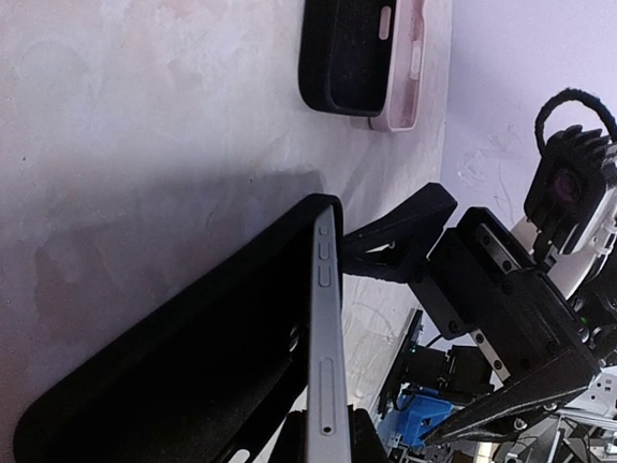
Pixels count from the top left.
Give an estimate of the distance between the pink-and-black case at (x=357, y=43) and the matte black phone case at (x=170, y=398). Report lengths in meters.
0.161 meters.
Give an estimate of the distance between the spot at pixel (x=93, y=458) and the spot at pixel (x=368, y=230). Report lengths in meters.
0.158 meters.
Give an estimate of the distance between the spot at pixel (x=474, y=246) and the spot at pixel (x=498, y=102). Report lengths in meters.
0.430 meters.
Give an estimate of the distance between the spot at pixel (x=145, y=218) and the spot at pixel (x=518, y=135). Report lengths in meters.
0.598 meters.
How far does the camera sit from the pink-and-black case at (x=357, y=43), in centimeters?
16.1 centimeters.
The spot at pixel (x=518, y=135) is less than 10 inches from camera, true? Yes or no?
No.
